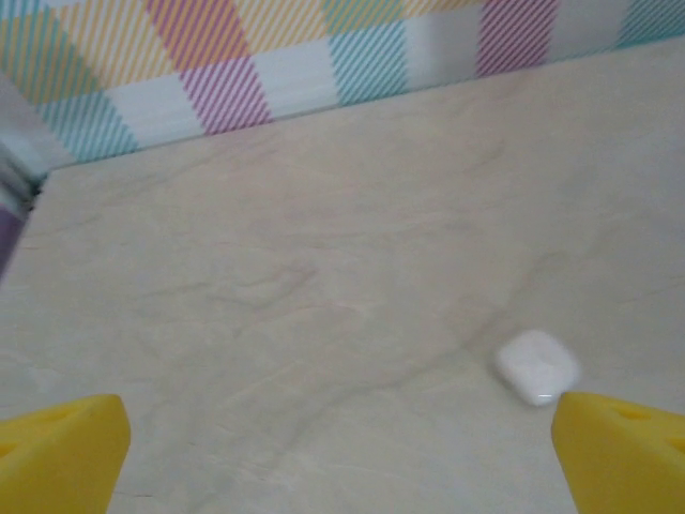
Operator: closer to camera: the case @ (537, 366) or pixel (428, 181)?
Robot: the case @ (537, 366)
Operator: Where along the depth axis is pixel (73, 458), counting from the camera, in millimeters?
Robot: 79 mm
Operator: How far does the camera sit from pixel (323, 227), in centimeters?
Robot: 40.3 cm
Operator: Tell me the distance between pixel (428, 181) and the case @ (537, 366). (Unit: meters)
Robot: 0.205 m
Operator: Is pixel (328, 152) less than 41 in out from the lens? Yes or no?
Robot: yes
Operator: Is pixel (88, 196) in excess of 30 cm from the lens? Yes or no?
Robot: yes
